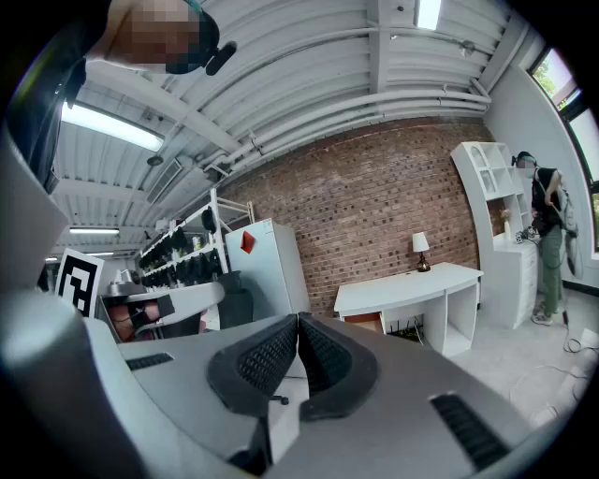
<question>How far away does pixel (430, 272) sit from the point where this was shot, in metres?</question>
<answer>1.05 meters</answer>
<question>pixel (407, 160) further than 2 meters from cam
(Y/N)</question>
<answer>N</answer>
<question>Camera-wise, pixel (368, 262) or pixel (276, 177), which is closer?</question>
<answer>pixel (368, 262)</answer>
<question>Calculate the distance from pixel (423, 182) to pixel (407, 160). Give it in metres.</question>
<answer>0.32 meters</answer>
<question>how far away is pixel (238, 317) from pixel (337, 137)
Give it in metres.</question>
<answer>2.18 meters</answer>
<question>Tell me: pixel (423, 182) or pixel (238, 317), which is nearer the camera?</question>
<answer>pixel (238, 317)</answer>
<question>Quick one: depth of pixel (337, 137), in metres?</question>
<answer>1.51 meters</answer>
